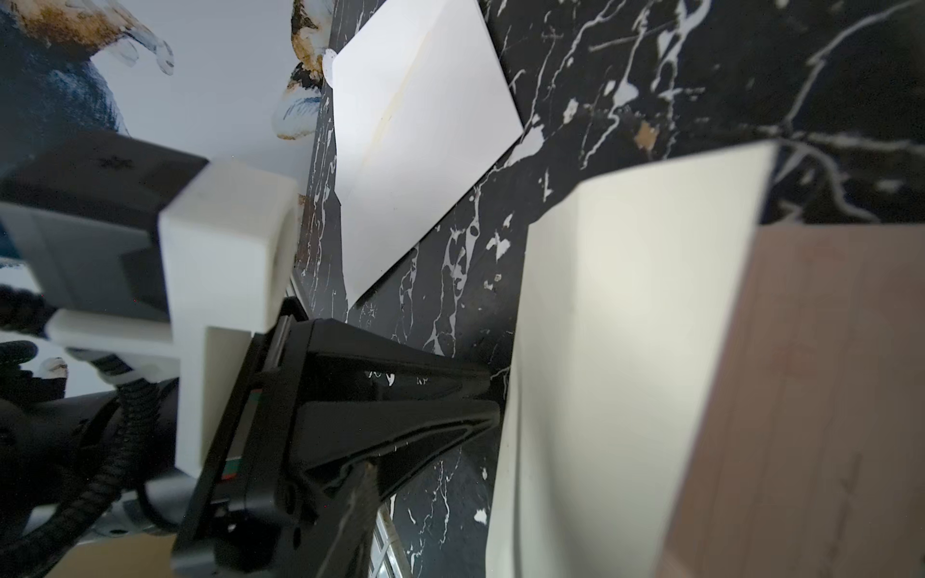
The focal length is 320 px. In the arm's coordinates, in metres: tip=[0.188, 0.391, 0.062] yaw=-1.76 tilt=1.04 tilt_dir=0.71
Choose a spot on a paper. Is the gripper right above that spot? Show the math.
Paper: pixel (425, 113)
Where the gripper would land: (559, 441)
Gap right in the image ≈ -0.088 m
Gap up in the image ≈ 0.169 m
Image right, in the arm's axes = (cos(yaw), sin(yaw)) = (cos(-1.76), sin(-1.76)) = (-0.188, -0.982)
Image up, in the arm's axes = (-sin(yaw), cos(yaw)) = (0.982, -0.188)
Move = gap right * image right + gap up * image up = -0.088 * (-0.188, -0.982) + 0.169 * (0.982, -0.188) = (0.183, 0.055) m
Target = tip + move = (0.188, 0.391) + (0.183, 0.055) = (0.371, 0.446) m
Distance to move = sqrt(0.183^2 + 0.055^2) = 0.191 m
Lined up (within 0.02 m)? 0.191 >= 0.02, so no
